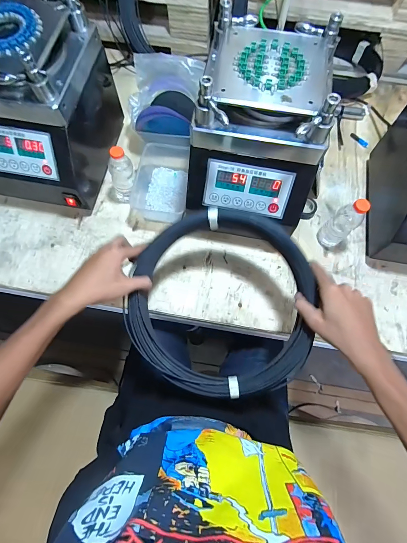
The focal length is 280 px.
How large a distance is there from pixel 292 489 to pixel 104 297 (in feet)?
1.098

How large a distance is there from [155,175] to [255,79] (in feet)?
1.056

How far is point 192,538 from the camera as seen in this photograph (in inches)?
9.45

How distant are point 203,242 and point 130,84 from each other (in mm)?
512

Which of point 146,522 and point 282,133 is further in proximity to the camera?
point 282,133

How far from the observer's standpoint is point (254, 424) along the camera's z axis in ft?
1.574

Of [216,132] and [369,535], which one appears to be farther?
[369,535]

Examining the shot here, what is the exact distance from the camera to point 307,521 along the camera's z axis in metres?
0.269

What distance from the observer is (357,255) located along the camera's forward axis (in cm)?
62.3

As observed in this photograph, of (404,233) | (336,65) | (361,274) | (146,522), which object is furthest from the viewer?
(336,65)

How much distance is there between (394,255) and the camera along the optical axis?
603 mm

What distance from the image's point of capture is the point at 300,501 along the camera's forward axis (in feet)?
0.967

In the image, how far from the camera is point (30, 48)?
456 mm

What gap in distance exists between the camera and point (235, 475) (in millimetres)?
325

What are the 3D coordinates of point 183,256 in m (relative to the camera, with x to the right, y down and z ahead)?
(-0.044, -0.032, 0.620)

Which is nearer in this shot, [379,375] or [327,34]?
[379,375]

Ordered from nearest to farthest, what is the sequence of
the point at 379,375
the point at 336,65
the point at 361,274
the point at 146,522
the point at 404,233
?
the point at 146,522 → the point at 379,375 → the point at 404,233 → the point at 361,274 → the point at 336,65

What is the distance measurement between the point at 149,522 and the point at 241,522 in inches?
3.34

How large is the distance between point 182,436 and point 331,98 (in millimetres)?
495

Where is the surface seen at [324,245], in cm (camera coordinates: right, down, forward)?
(26.9, -5.7, 62.8)

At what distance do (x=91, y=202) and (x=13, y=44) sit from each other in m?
0.294

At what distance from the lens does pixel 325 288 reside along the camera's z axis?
0.411 metres

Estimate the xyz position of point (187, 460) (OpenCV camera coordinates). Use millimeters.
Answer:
(-19, 220, 329)
